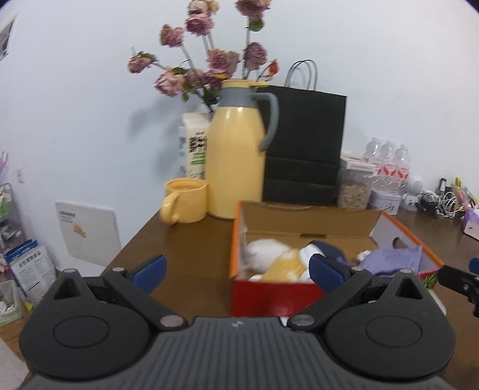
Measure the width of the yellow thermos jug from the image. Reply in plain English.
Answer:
The true width of the yellow thermos jug is 0.134 m.
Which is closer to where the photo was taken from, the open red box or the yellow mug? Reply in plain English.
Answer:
Of the open red box and the yellow mug, the shallower in depth is the open red box.
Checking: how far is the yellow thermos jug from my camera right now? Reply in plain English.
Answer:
The image puts the yellow thermos jug at a depth of 0.472 m.
